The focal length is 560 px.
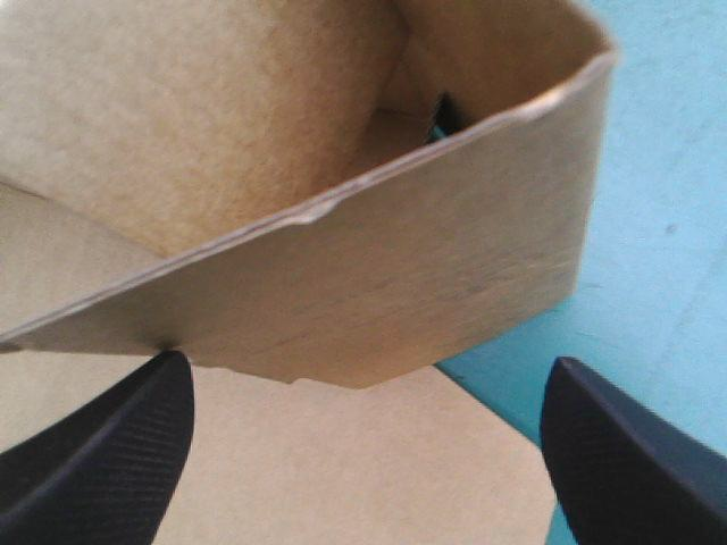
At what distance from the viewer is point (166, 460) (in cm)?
10.8

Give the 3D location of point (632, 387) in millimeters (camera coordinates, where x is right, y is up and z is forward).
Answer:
(109, -57, 228)

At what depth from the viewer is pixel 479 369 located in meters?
0.247

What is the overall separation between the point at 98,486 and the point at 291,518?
0.652 ft

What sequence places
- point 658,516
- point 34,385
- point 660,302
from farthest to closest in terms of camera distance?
point 34,385 → point 660,302 → point 658,516

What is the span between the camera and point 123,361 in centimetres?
30.1

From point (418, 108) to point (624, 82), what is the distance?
0.091 metres

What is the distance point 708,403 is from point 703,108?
0.397 feet

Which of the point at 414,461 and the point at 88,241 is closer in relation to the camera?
the point at 414,461

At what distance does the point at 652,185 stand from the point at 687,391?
3.32 inches

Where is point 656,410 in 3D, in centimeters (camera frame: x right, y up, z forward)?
(11.6, -6.5, 22.4)

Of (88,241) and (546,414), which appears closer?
(546,414)

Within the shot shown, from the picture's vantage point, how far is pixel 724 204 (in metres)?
0.230

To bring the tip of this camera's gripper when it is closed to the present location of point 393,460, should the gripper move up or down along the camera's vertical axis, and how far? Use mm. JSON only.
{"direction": "down", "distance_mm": 63}

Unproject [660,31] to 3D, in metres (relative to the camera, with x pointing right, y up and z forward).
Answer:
(0.131, 0.095, 0.249)

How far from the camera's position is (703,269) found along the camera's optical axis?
22.8 cm

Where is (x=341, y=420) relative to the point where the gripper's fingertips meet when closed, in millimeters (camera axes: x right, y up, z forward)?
(-11, -49, 138)

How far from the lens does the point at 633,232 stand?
0.781 ft

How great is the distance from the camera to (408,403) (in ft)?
0.829

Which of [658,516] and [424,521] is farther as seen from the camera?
[424,521]

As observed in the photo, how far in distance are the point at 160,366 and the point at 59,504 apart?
3.8 cm

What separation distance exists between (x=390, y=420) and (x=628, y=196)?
0.143 metres

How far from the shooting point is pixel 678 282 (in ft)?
0.754

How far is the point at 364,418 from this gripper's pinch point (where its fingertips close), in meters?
0.143

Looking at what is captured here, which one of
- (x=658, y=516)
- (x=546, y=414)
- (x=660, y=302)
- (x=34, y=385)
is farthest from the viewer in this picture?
(x=34, y=385)

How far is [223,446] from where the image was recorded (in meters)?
0.276

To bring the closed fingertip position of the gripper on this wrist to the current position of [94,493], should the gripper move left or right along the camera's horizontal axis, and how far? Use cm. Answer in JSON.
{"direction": "left", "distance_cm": 4.0}
